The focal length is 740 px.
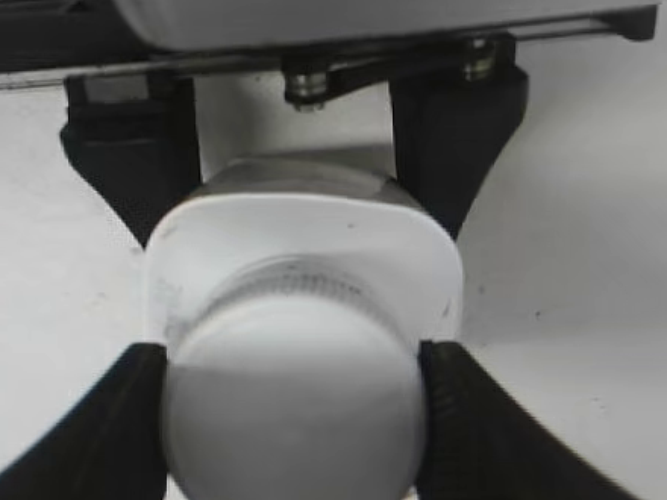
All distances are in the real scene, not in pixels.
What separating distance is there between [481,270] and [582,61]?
6.5cm

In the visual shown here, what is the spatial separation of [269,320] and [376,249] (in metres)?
0.031

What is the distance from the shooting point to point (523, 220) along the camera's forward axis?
0.220 meters

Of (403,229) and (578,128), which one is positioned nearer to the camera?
(403,229)

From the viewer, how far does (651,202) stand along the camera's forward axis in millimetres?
217

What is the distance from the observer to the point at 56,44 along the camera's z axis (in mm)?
149

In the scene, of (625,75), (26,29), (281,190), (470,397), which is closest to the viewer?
(470,397)

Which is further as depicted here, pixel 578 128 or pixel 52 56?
pixel 578 128

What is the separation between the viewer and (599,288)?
0.727 ft

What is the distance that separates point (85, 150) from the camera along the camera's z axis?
0.148 metres

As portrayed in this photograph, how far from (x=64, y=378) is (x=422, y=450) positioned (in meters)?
0.158

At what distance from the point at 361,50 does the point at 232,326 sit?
68 millimetres

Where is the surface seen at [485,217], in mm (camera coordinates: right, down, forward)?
(45, -10, 220)

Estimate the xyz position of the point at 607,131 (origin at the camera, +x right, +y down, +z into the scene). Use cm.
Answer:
(7.7, -3.4, 21.5)

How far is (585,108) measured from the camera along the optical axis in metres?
0.214

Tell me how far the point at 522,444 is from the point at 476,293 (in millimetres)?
137

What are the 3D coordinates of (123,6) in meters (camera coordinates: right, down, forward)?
(-0.024, -0.027, 0.083)

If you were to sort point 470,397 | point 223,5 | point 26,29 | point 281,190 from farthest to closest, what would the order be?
point 26,29
point 281,190
point 470,397
point 223,5

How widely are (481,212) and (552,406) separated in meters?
0.063

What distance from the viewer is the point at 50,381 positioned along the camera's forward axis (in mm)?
230

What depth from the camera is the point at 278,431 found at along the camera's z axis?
0.102 meters

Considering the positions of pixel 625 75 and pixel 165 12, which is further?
pixel 625 75

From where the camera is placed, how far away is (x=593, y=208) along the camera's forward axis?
218mm
